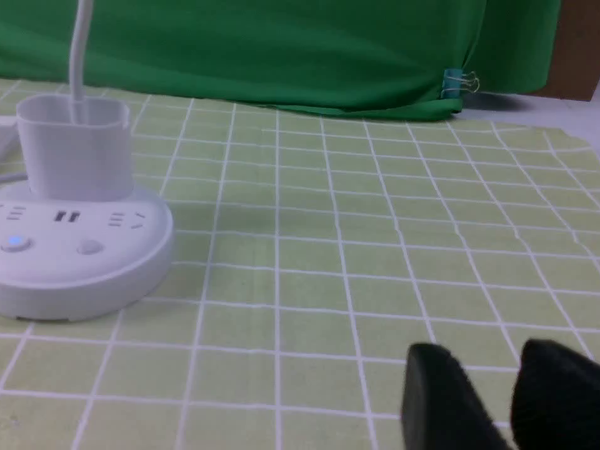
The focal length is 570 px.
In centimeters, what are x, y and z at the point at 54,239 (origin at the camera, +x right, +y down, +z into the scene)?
(-15.1, 0.9, 34.1)

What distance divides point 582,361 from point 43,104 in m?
0.36

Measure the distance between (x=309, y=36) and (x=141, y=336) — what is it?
0.44 m

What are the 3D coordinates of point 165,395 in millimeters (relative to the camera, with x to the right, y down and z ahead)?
(-71, 90, 296)

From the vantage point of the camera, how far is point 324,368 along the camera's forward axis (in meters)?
0.33

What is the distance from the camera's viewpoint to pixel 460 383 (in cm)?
10.1

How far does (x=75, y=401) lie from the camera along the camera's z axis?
0.28 m

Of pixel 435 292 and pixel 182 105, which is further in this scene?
pixel 182 105

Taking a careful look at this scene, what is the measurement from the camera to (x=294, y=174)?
53.4 centimetres

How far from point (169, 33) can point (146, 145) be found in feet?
0.55

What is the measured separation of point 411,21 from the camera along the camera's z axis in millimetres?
654

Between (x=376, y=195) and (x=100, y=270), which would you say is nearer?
(x=100, y=270)

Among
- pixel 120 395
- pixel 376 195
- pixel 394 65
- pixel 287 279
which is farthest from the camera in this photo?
pixel 394 65

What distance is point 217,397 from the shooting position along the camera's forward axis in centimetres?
30.1

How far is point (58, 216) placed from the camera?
0.36 meters

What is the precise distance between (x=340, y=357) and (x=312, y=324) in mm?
31

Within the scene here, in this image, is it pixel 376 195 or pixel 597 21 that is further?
pixel 597 21

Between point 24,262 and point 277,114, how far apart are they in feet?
1.27

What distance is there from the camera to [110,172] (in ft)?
1.25

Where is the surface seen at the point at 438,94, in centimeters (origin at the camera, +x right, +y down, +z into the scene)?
(16.5, -15.6, 69.5)

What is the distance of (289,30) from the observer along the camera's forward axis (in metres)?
0.64

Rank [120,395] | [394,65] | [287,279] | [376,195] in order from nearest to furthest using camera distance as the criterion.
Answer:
[120,395] → [287,279] → [376,195] → [394,65]

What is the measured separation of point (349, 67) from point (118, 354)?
468 millimetres
